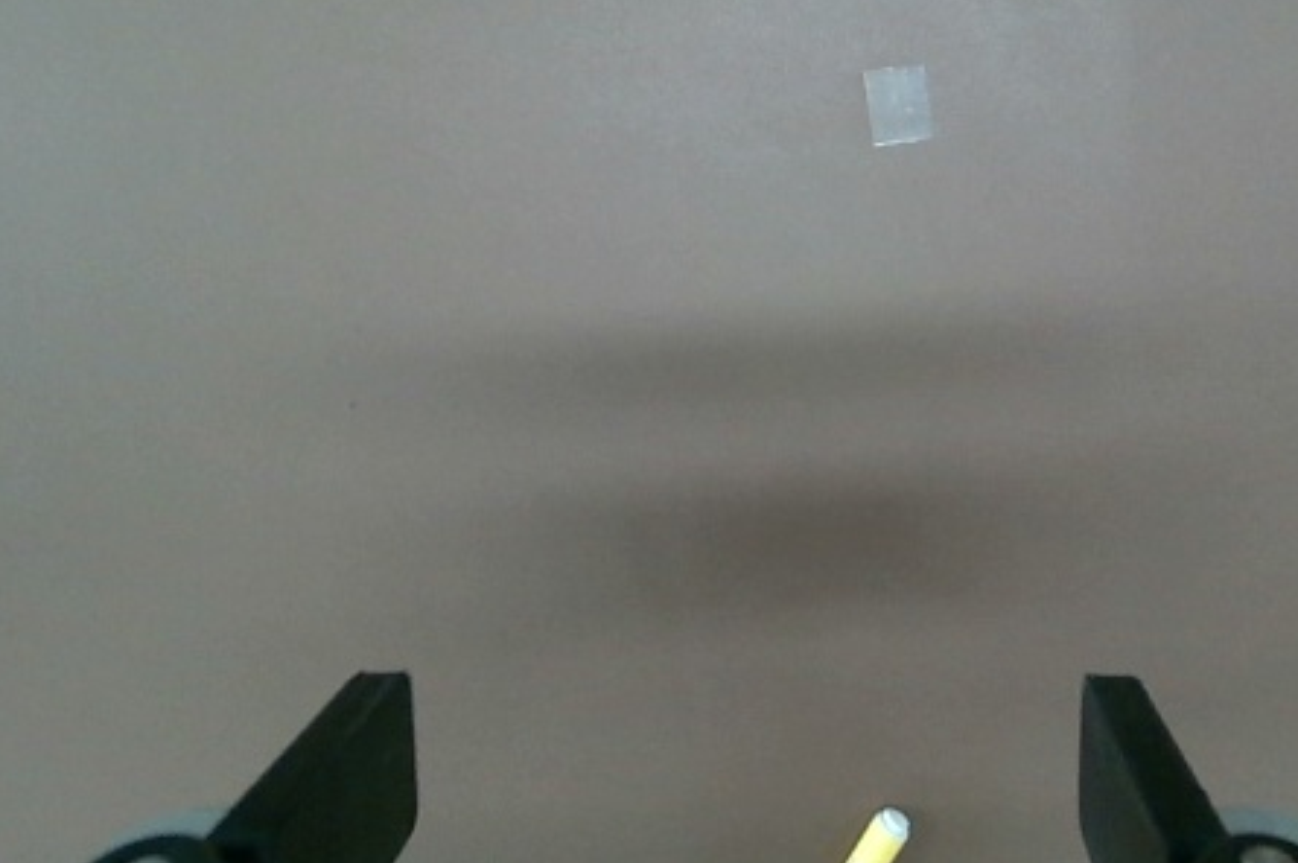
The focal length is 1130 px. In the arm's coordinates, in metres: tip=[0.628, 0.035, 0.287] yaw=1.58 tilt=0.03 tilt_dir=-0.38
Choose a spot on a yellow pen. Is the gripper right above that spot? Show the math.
Yellow pen: at (879, 844)
Where the gripper would land: (803, 341)
Offset right in the picture ≈ 0.026 m
Offset up in the picture ≈ -0.210 m
Picture right, in the arm's axes = (cos(yaw), sin(yaw)) = (cos(1.58), sin(1.58)) = (-0.009, 1.000)
Picture up, in the arm's axes = (-sin(yaw), cos(yaw)) = (-1.000, -0.009)
Move = offset right × picture right + offset up × picture up = 0.026 × (-0.009, 1.000) + (-0.210) × (-1.000, -0.009) = (0.210, 0.028) m
New position = tip + move = (0.628, 0.035) + (0.210, 0.028) = (0.838, 0.063) m
Distance to move = √(0.210² + 0.028²) = 0.212 m
Lined up (within 0.02 m)? 0.212 ≥ 0.02, so no
